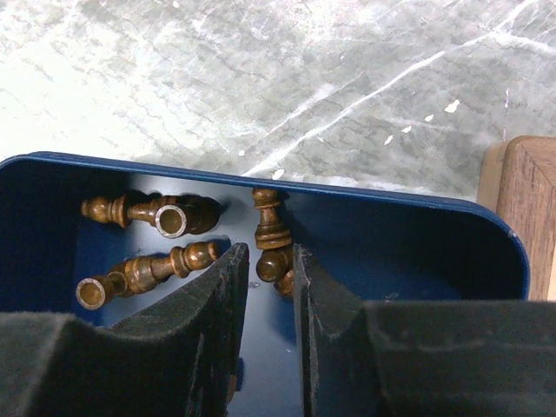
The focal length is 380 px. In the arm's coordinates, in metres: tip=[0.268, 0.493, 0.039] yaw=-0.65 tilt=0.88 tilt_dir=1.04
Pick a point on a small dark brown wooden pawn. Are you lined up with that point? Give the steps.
Small dark brown wooden pawn: at (271, 232)
Spot straight below the gripper: (274, 251)
Offset right in the image ≈ -0.001 m
Offset up in the image ≈ 0.008 m
Image right, in the arm's axes = (cos(yaw), sin(yaw)) = (cos(-0.65), sin(-0.65)) = (0.796, -0.605)
Image up, in the arm's axes = (-sin(yaw), cos(yaw)) = (0.605, 0.796)
Move = offset right · image right + offset up · image up = -0.001 · (0.796, -0.605) + 0.008 · (0.605, 0.796) = (0.004, 0.007) m
New position = tip + move = (0.268, 0.493) + (0.004, 0.007) = (0.272, 0.500) m
Length of the move = √(0.004² + 0.007²) = 0.008 m
Lined up (within 0.02 m)? 0.008 < 0.02, so yes
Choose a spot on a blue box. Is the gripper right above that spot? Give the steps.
Blue box: at (407, 247)
Spot straight below the gripper: (274, 251)
Offset right in the image ≈ 0.056 m
Offset up in the image ≈ 0.001 m
Image right, in the arm's axes = (cos(yaw), sin(yaw)) = (cos(-0.65), sin(-0.65)) = (0.796, -0.605)
Image up, in the arm's axes = (-sin(yaw), cos(yaw)) = (0.605, 0.796)
Move = offset right · image right + offset up · image up = 0.056 · (0.796, -0.605) + 0.001 · (0.605, 0.796) = (0.045, -0.033) m
New position = tip + move = (0.268, 0.493) + (0.045, -0.033) = (0.313, 0.460) m
Length of the move = √(0.045² + (-0.033)²) = 0.056 m
Lined up (within 0.02 m)? 0.056 ≥ 0.02, so no
